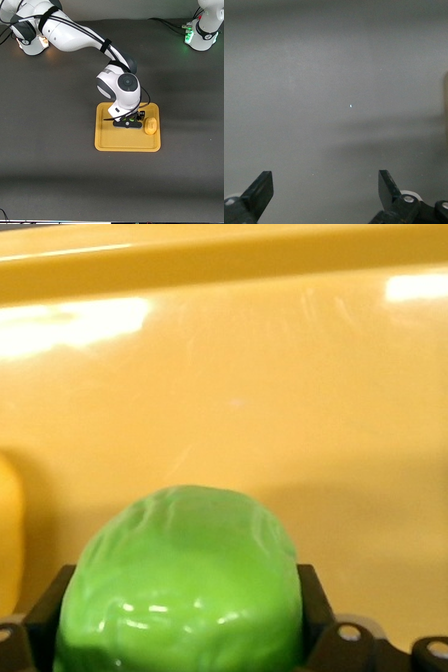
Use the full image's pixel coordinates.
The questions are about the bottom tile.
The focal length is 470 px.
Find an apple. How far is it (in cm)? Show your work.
Position in the image: (177, 601)
Opposite edges: (63, 599), (302, 599)
Span in pixels = 302 − 63 = 239 px
Real span ≈ 6.7 cm
Distance = focal length × real span ÷ span in pixels = 470 × 6.7 ÷ 239 = 13.2 cm
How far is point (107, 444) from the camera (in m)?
0.232
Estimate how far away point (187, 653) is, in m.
0.118
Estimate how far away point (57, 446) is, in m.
0.234
